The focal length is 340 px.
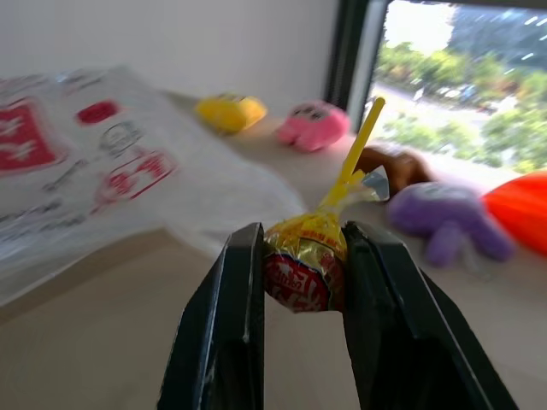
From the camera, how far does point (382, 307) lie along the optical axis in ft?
0.207

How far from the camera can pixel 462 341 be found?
0.198 feet

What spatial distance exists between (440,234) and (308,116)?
8.49 inches

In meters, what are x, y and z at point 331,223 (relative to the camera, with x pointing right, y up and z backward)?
(0.016, -0.005, -0.087)

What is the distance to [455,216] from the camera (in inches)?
9.90

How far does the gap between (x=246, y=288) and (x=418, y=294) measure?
0.033m

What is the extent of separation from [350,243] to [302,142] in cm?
31.6

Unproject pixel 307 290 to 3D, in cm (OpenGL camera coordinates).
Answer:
(0.9, -2.0, -7.8)

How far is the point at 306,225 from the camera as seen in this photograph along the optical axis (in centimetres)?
8.5

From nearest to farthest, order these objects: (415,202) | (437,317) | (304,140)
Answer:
(437,317) < (415,202) < (304,140)

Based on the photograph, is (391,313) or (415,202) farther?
(415,202)

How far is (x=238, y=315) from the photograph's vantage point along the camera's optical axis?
6.1 cm

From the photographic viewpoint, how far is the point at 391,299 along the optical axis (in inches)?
2.53

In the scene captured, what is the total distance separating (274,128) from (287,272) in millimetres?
395

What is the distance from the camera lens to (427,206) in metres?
0.256

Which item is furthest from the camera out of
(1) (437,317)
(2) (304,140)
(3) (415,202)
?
(2) (304,140)

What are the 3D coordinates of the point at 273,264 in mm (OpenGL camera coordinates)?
(1, -14, -80)

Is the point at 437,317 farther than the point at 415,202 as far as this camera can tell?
No

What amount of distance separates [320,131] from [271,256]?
1.061 ft

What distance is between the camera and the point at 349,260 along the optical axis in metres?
0.080

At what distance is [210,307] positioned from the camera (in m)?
0.064

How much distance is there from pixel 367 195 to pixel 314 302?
0.135 feet
